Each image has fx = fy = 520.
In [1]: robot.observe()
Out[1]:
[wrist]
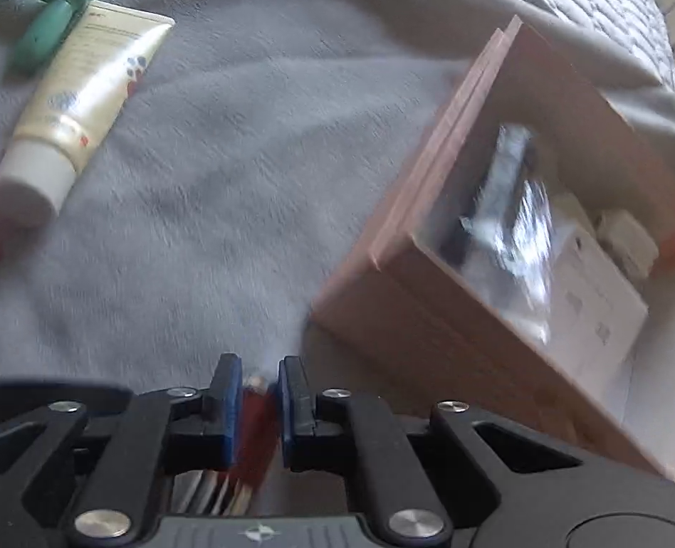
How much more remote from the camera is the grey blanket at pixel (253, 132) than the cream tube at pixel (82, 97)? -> around 5.0 cm
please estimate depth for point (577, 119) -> around 29.5 cm
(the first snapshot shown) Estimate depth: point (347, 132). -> around 26.0 cm
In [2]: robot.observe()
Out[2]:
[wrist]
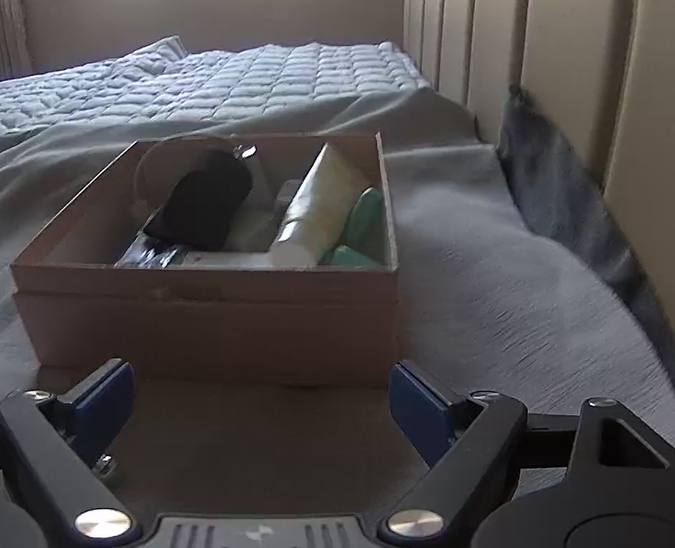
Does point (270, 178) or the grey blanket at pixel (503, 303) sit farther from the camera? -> point (270, 178)
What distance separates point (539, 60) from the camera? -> around 39.4 cm
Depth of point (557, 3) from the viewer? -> around 34.1 cm
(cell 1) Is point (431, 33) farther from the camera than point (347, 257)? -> yes
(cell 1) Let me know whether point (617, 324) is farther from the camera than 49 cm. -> no
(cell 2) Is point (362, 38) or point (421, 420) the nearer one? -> point (421, 420)
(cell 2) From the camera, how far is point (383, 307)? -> around 23.7 cm
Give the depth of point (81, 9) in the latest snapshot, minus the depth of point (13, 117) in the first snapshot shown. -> 177.5 cm
